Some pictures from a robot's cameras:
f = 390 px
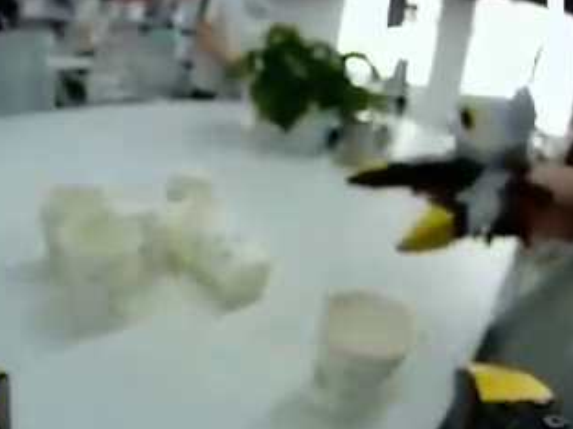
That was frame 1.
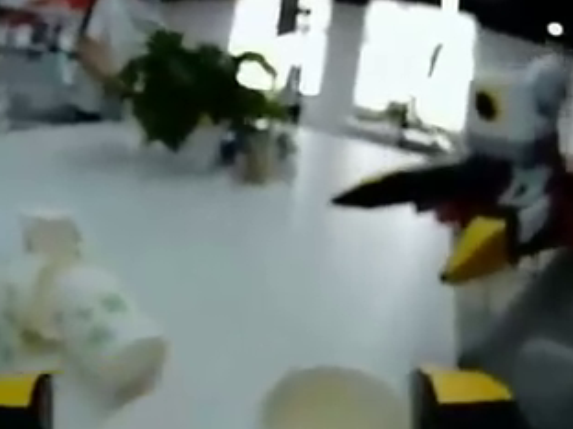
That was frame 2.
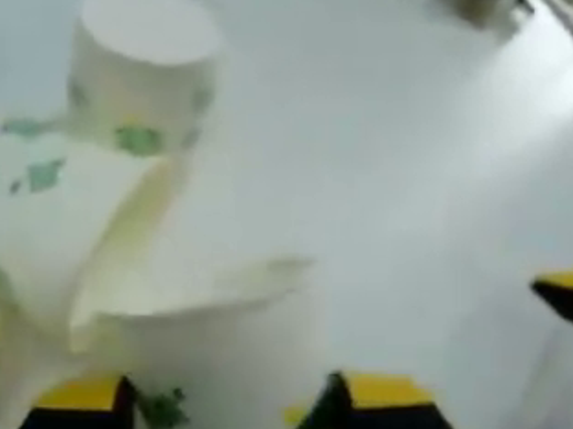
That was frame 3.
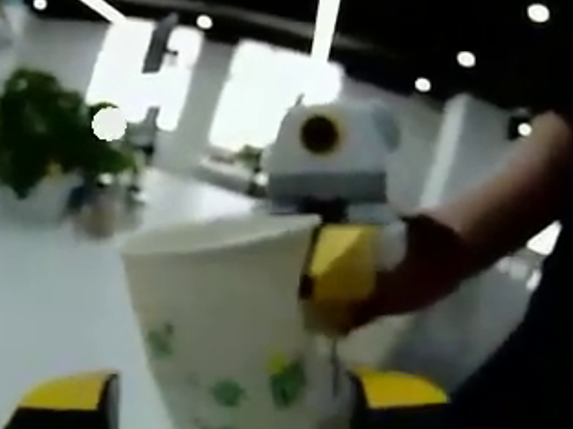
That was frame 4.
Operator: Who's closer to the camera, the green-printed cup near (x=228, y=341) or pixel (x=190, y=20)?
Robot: the green-printed cup near (x=228, y=341)
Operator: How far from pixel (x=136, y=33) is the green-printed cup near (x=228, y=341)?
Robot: Close to 610.6 centimetres.
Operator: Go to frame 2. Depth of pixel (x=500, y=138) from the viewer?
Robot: That's 25.0 centimetres.
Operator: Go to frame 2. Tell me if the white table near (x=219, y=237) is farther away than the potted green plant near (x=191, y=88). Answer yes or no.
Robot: no
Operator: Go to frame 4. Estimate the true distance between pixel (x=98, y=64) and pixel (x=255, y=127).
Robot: Straight line: 261.8 centimetres.
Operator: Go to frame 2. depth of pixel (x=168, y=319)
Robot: Roughly 33.0 centimetres.
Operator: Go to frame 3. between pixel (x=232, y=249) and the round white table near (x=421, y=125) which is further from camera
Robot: That would be the round white table near (x=421, y=125).
